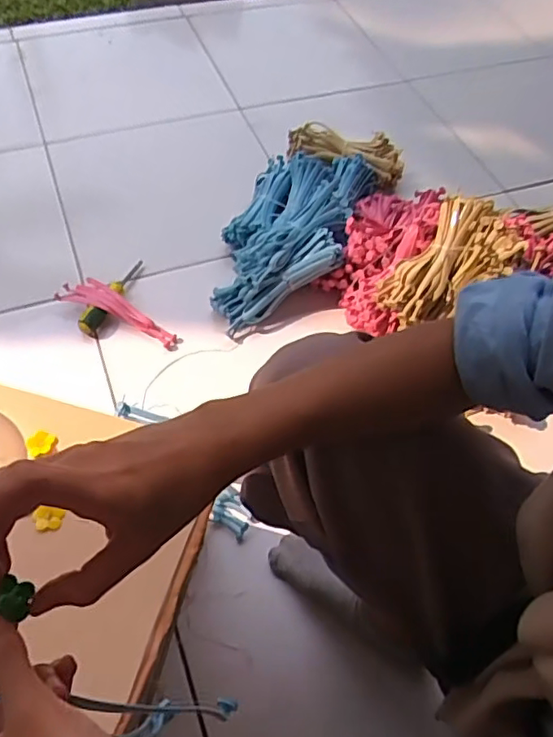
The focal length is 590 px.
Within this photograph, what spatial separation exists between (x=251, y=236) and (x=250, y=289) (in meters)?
0.095

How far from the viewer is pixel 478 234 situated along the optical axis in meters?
0.765

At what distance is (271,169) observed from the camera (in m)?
1.016

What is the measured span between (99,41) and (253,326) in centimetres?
76.8

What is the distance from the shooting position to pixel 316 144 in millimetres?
1045

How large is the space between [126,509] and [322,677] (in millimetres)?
492

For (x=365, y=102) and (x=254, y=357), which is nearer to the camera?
(x=254, y=357)

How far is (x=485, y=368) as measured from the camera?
1.157ft

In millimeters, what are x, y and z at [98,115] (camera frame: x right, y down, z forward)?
(-351, -500, 1158)

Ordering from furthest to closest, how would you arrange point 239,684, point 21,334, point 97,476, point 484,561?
point 21,334 > point 239,684 > point 484,561 > point 97,476

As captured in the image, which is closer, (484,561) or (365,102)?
(484,561)

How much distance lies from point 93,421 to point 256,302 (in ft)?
1.294

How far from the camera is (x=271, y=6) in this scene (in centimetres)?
134.8

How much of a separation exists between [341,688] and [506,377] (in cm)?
45.4

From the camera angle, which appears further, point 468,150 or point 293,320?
point 468,150

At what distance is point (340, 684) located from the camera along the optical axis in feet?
2.093

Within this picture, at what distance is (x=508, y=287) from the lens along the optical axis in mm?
359

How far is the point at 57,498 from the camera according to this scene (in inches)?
9.07

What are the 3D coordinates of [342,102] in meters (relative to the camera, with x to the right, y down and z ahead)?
(0.138, -0.553, 1.222)

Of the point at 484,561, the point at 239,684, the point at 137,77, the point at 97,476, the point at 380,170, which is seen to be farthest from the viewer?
the point at 137,77

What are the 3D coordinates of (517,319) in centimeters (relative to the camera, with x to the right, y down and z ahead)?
(13.9, -2.8, 33.7)

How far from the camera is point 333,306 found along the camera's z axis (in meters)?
0.901

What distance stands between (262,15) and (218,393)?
100.5cm
